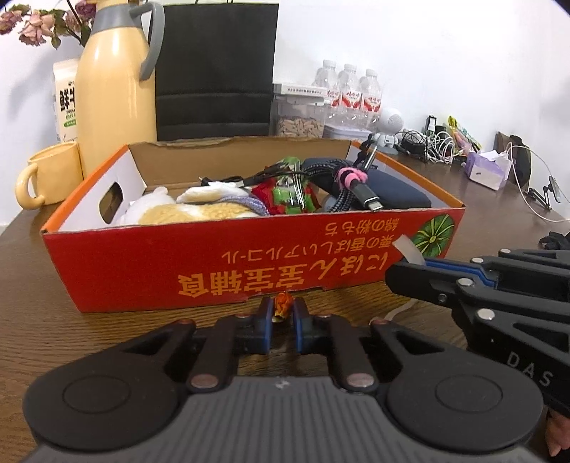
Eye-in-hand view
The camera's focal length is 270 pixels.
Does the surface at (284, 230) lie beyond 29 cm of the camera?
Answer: no
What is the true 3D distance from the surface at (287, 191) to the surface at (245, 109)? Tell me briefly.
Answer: That's roughly 35.4 cm.
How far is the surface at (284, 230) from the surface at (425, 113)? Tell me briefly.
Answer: Close to 84.5 cm.
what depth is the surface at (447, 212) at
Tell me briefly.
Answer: Approximately 19.3 cm.
